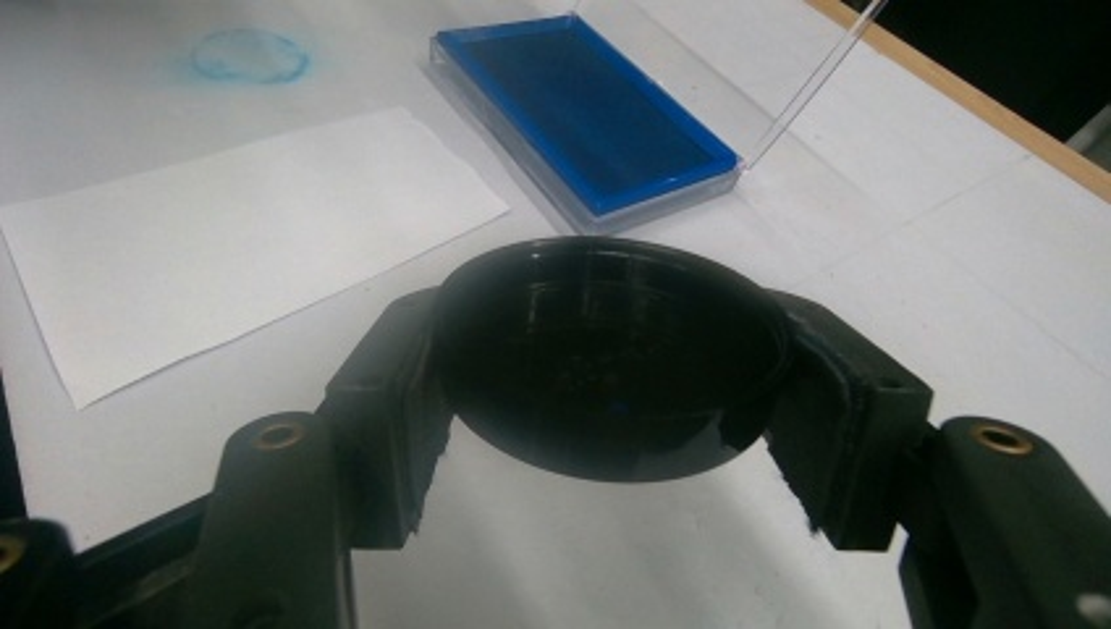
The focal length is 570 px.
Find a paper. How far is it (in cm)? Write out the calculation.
Position in the image: (171, 255)
Edges: (34, 312), (430, 133)
Size in the image = sqrt((430 - 34)^2 + (312 - 133)^2) = 435 px
Actual size ≈ 14.9 cm
Depth = focal length * actual size / size in the image = 570 * 14.9 / 435 = 19.5 cm
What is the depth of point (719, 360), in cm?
10.7
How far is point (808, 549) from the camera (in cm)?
16.5
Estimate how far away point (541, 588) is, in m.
0.144
